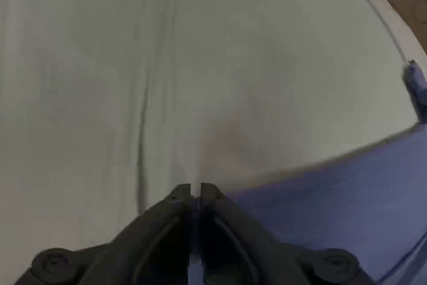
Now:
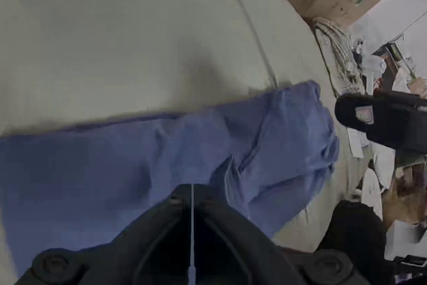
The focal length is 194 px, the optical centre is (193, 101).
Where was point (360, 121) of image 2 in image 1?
moved
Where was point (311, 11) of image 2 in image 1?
out of view
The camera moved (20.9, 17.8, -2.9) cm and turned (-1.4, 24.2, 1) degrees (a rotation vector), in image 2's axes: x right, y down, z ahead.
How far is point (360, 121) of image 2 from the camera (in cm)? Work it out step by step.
Same point in image 1: it moved, so can't triangulate
Estimated depth ≈ 15.0 cm
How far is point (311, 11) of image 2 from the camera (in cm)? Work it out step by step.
Same point in image 1: out of view, so can't triangulate
Estimated depth ≈ 63.6 cm
